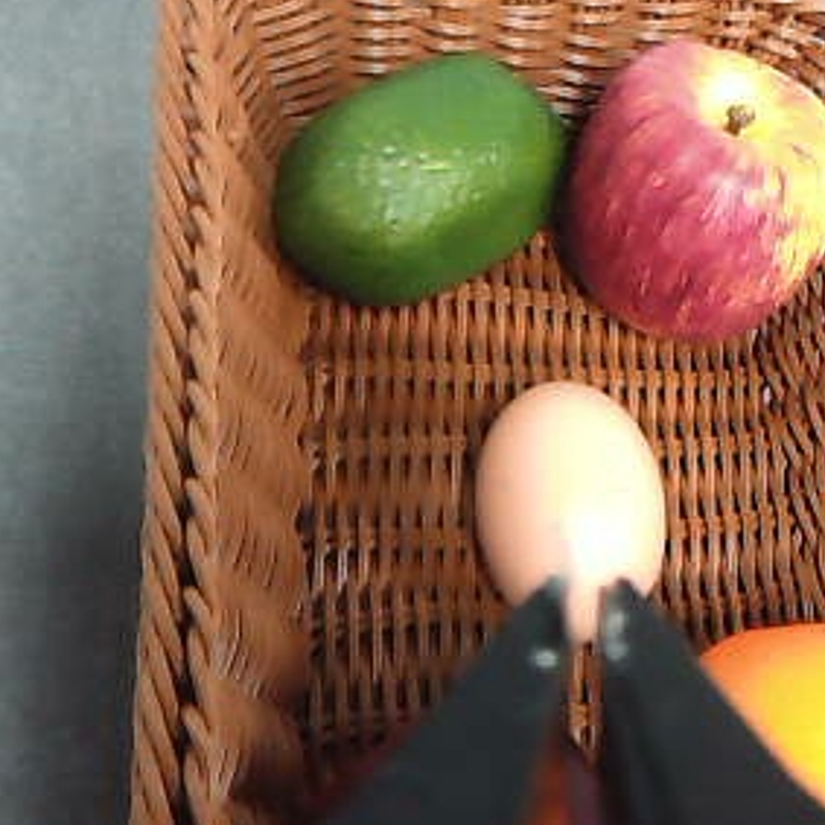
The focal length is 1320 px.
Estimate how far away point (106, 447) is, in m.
0.317
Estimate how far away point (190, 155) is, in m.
0.294
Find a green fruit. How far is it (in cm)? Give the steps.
Pixel: (421, 176)
Opposite edges: (282, 249), (551, 114)
Size in the image = sqrt((551 - 282)**2 + (249 - 114)**2) = 301 px
Real size ~ 7.5 cm
Depth = focal length * real size / size in the image = 1320 * 7.5 / 301 = 32.9 cm
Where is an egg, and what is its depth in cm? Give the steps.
Pixel: (569, 482)
Opposite edges: (476, 511), (663, 511)
Size in the image = 663 - 476 = 187 px
Real size ~ 4.2 cm
Depth = focal length * real size / size in the image = 1320 * 4.2 / 187 = 29.6 cm
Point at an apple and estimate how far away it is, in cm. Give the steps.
Pixel: (706, 188)
Opposite edges: (636, 326), (765, 68)
Size in the image = sqrt((765 - 636)**2 + (326 - 68)**2) = 288 px
Real size ~ 7.5 cm
Depth = focal length * real size / size in the image = 1320 * 7.5 / 288 = 34.4 cm
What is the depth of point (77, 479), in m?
0.311
